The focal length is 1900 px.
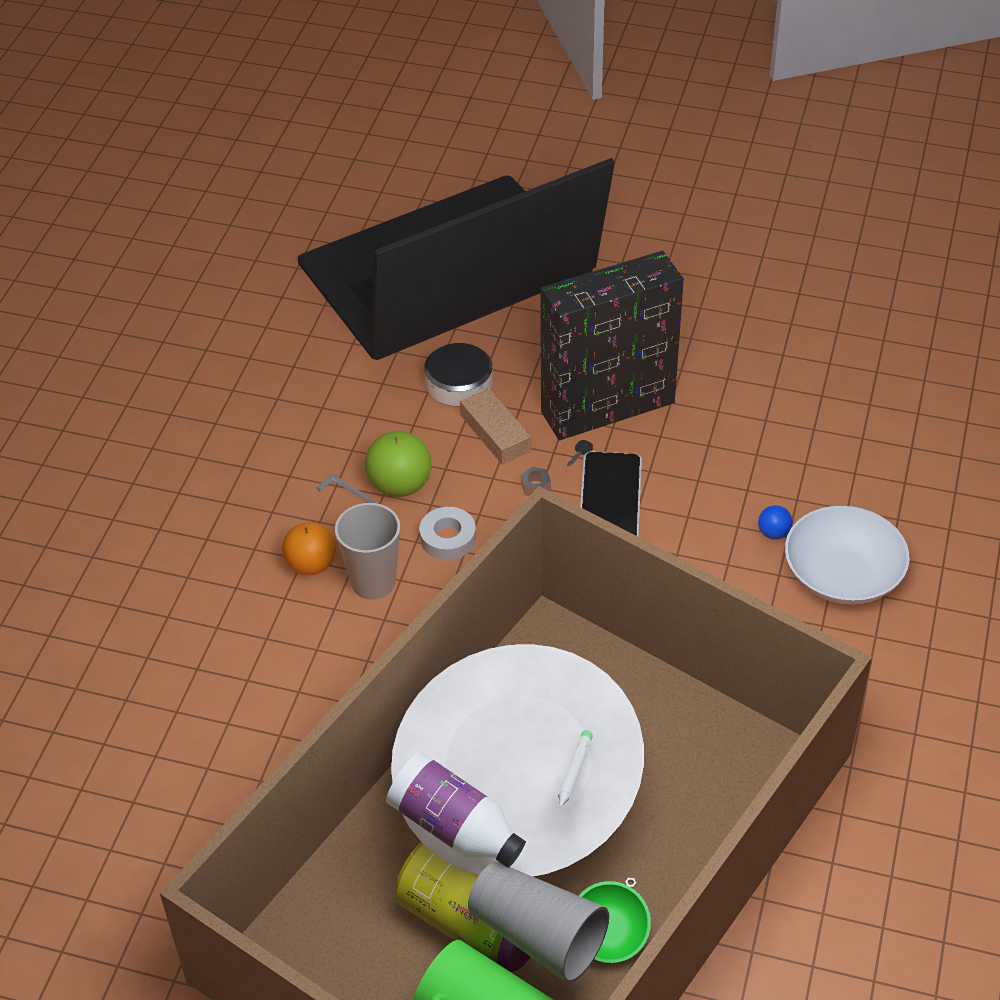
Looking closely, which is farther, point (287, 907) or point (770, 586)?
point (770, 586)

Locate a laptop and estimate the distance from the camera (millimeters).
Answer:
(461, 257), 2321 millimeters

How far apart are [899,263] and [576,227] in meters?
0.446

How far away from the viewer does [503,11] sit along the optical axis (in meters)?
2.908

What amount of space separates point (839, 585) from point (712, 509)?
0.591ft

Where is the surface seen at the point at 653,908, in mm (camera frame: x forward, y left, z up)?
(1879, -152, -405)

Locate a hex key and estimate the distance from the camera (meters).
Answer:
(345, 486), 2.257 meters

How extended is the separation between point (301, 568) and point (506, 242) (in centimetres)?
50.2

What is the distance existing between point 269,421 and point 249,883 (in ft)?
2.262

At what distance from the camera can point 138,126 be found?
2.734 meters

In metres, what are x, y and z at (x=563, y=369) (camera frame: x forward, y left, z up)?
(2.218, -0.074, 0.153)

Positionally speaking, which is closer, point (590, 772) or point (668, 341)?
point (590, 772)

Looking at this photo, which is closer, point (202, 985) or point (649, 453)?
point (202, 985)

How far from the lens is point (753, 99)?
2751mm

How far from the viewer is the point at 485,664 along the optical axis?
193.8 centimetres

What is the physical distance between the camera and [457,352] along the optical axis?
2.362m

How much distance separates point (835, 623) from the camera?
6.938 ft

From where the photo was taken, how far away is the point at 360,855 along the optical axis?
1925 mm

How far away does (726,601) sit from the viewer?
1939 millimetres
